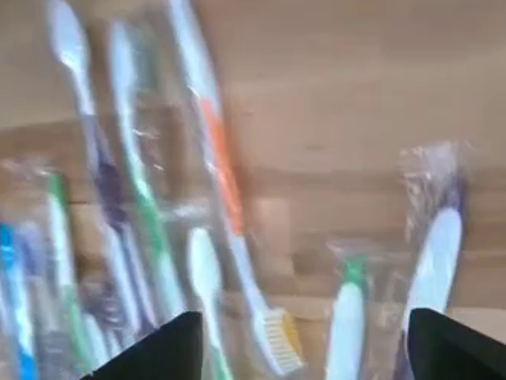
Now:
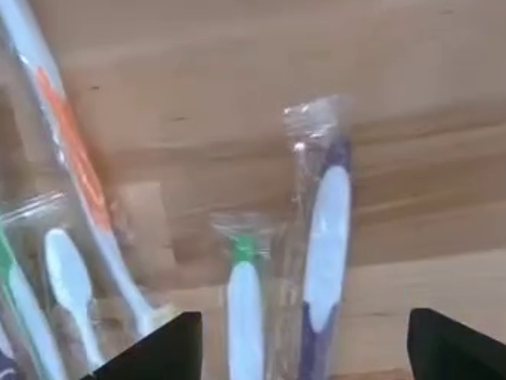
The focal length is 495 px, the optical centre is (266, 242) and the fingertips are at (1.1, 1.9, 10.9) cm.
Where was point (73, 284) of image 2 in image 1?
[206, 275]
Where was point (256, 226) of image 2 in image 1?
[367, 253]
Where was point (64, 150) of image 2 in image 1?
[213, 166]
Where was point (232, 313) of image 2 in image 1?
[334, 326]
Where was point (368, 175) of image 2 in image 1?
[487, 221]
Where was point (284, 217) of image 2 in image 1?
[393, 248]
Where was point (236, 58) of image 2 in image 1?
[370, 99]
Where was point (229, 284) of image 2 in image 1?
[336, 300]
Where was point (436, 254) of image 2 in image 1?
out of view
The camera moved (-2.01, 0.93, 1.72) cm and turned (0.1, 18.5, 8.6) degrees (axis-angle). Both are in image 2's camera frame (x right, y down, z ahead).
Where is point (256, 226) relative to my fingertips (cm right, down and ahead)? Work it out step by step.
In image 1: (367, 253)
Lens distortion: small
Corrected for the turn = (367, 253) rotated by (-0.1, -18.5, -8.6) degrees = (207, 251)
Disparity in x = 207 - 256 = -49 px
Pixels from centre = 207 - 266 = -59 px
Depth = (focal length * move right - pixels from centre * move ahead) / disparity = (495 * (-2.01) - (-59) * 1.72) / (-49) = (-994.95 - (-101.48)) / (-49) = -893.47 / (-49) = 18.2 cm
Right of the camera = (x - centre x) * depth / focal length = (256 - 266) * 18.2 / 495 = -0.4 cm
Down from the camera = (y - centre y) * depth / focal length = (226 - 242) * 18.2 / 495 = -0.6 cm
Offset = (right, down, depth) - fingertips = (-0.4, -0.6, 18.2) - (1.1, 1.9, 10.9) = (-1.5, -2.5, 7.3) cm
If I closed now, would that point be between the fingertips? no
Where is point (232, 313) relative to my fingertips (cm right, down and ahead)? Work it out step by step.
In image 1: (334, 326)
Lens distortion: small
Corrected for the turn = (334, 326) rotated by (-0.1, -18.5, -8.6) degrees = (185, 328)
Disparity in x = 185 - 232 = -47 px
Pixels from centre = 185 - 266 = -81 px
Depth = (focal length * move right - pixels from centre * move ahead) / disparity = (495 * (-2.01) - (-81) * 1.72) / (-47) = (-994.95 - (-139.32)) / (-47) = -855.63 / (-47) = 18.2 cm
Right of the camera = (x - centre x) * depth / focal length = (232 - 266) * 18.2 / 495 = -1.3 cm
Down from the camera = (y - centre y) * depth / focal length = (313 - 242) * 18.2 / 495 = 2.6 cm
Offset = (right, down, depth) - fingertips = (-1.3, 2.6, 18.2) - (1.1, 1.9, 10.9) = (-2.4, 0.7, 7.3) cm
If I closed now, would that point be between the fingertips? no
